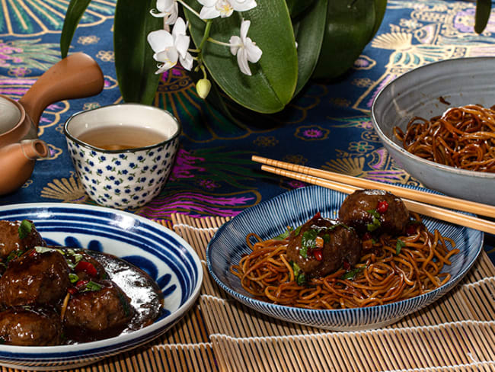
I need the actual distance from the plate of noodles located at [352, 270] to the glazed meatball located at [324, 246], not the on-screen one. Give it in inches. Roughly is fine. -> The plate of noodles located at [352, 270] and the glazed meatball located at [324, 246] sit about 2 inches from each other.
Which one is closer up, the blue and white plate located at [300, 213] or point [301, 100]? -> Looking at the blue and white plate located at [300, 213] and point [301, 100], what sits nearer the lens is the blue and white plate located at [300, 213].
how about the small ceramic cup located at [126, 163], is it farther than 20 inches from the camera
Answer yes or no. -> yes
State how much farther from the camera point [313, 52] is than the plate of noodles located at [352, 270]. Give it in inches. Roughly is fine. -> The range offset of point [313, 52] beyond the plate of noodles located at [352, 270] is 5 inches.
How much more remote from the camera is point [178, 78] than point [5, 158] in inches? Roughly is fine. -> Point [178, 78] is more remote from the camera than point [5, 158] by 11 inches.
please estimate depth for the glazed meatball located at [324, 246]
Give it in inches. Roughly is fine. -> The depth of the glazed meatball located at [324, 246] is 24 inches.
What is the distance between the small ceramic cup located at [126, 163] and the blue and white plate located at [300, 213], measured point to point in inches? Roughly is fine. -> The distance separating the small ceramic cup located at [126, 163] and the blue and white plate located at [300, 213] is roughly 6 inches.
